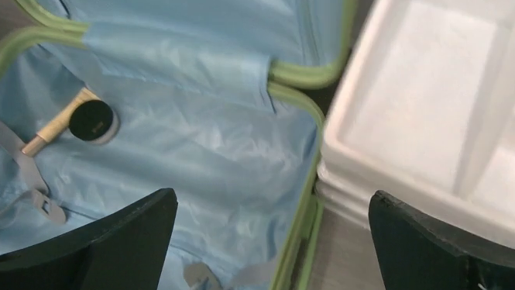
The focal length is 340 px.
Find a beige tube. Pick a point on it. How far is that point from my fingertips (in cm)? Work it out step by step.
Where the fingertips would meet: at (269, 196), depth: about 14.9 cm
Beige tube: at (53, 129), depth: about 46.5 cm
Ahead = object depth - fingertip depth = 46.5 - 14.9 = 31.6 cm
Right of the fingertips: about -30.9 cm
Down from the fingertips: about -5.6 cm
Straight-line distance = sqrt(ahead^2 + right^2 + down^2) = sqrt(31.6^2 + (-30.9)^2 + (-5.6)^2) = 44.6 cm
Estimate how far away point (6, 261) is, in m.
0.07
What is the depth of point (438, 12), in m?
0.27
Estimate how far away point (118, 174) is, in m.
0.46
